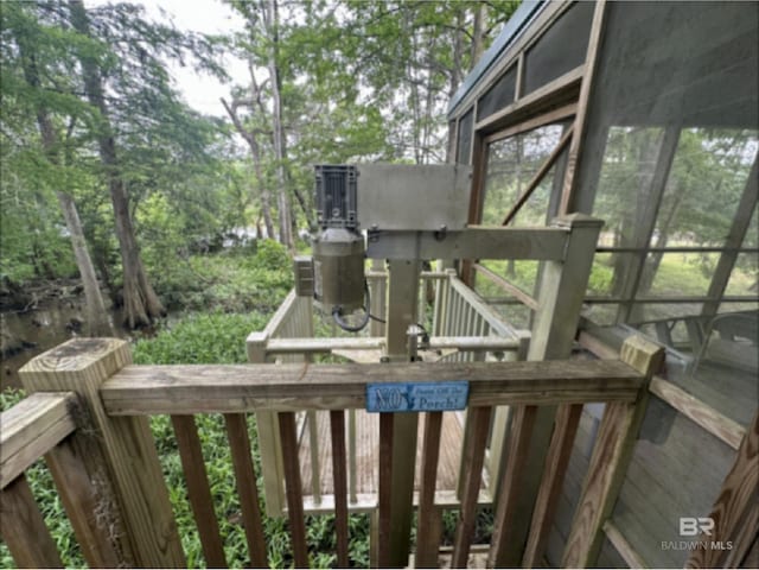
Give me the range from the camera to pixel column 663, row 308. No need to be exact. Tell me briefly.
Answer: Around 127 centimeters.
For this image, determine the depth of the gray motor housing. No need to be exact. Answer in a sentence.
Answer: I'd estimate 97 centimeters.
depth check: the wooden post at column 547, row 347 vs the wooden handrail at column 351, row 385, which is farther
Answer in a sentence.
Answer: The wooden post is the farther one.
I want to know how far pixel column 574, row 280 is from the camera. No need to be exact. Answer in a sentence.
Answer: The depth is 115 centimeters.
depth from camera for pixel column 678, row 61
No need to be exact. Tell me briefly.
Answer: 111 centimeters, roughly.
